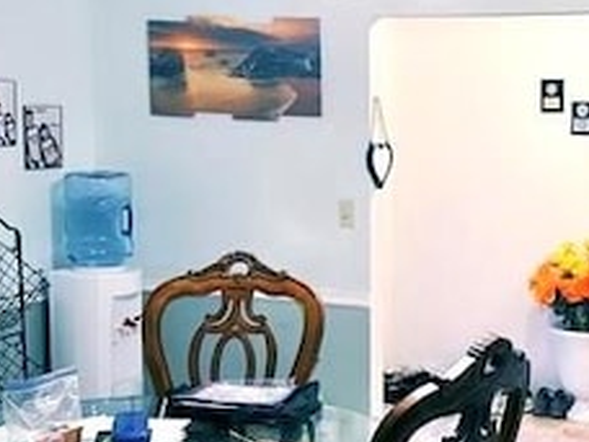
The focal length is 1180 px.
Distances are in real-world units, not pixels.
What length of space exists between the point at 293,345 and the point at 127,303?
0.62 m

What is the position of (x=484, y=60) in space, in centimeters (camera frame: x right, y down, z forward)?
(89, -76, 549)

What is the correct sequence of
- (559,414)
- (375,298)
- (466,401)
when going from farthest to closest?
(559,414) → (375,298) → (466,401)

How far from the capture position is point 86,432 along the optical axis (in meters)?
2.75

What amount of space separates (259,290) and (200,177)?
4.40ft

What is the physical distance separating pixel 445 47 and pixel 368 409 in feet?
6.41

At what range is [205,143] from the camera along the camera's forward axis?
15.1 ft

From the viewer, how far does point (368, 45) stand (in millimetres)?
4243

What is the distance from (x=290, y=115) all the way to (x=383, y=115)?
103 cm

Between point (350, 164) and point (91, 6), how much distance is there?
120 centimetres

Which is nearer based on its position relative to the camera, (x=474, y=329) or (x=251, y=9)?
(x=251, y=9)

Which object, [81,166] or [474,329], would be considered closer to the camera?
[81,166]

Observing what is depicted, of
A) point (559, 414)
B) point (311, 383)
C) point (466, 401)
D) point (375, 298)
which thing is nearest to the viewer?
point (466, 401)

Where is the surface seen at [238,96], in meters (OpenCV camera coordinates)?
(-0.20, -0.46, 4.50)

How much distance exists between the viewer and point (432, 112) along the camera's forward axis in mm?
5638

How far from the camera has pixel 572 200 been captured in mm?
5358

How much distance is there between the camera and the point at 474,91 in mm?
5533

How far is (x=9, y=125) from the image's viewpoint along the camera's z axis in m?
4.40

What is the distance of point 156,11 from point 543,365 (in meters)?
2.42

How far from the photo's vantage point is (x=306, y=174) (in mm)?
4421

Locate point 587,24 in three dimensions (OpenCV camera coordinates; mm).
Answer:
(1321, -894, 5208)

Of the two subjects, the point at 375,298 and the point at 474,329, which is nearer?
the point at 375,298

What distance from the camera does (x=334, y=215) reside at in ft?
14.4
